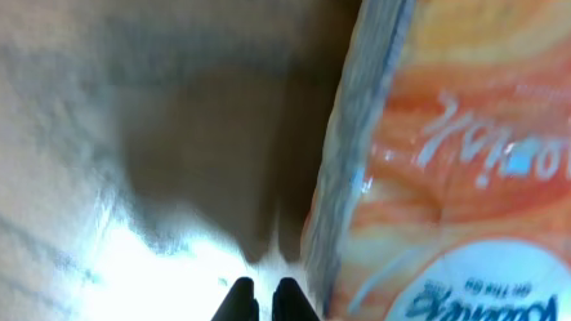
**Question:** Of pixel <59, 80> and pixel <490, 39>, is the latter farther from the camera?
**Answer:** no

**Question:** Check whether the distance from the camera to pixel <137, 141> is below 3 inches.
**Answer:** no

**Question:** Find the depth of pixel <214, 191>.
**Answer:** 3.9 inches

